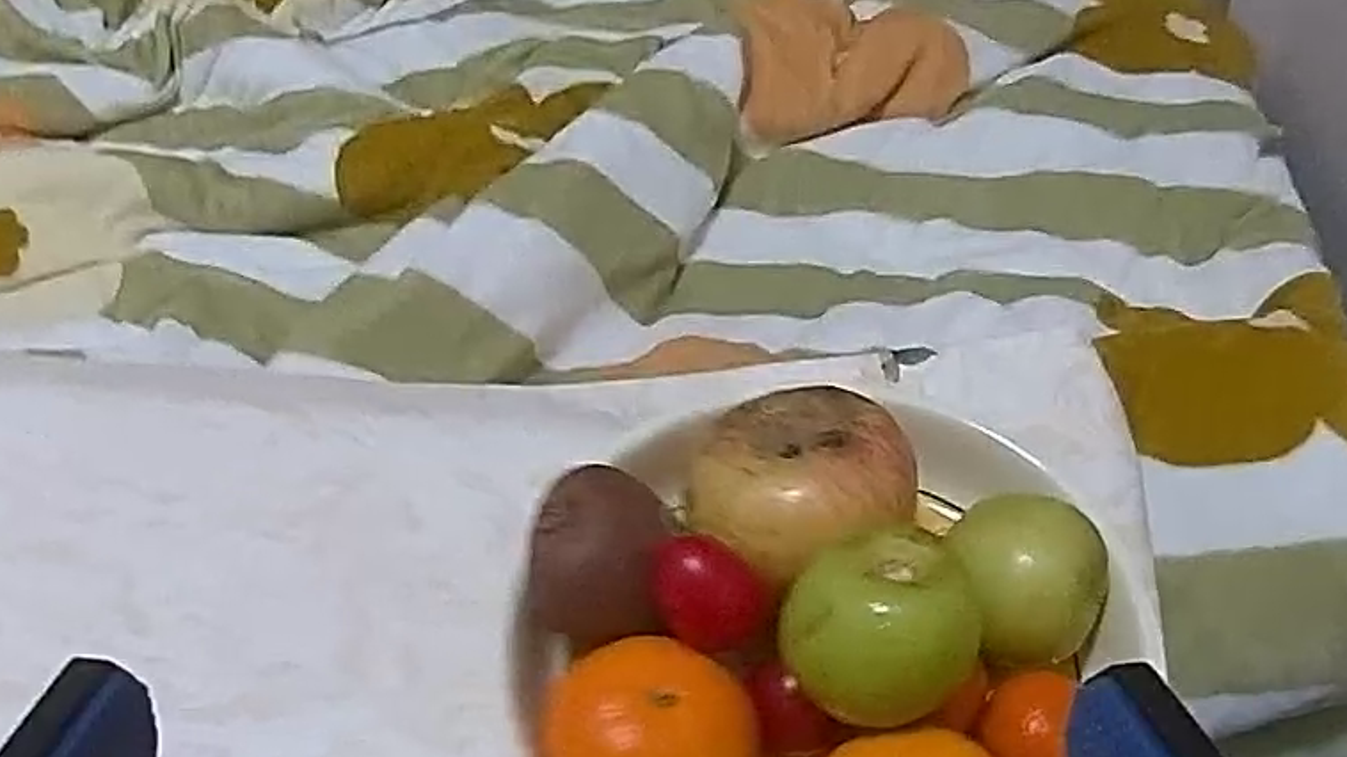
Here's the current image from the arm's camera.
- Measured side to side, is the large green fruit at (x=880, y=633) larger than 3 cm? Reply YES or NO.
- YES
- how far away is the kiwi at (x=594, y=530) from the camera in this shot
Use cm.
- Looks like 30.4 cm.
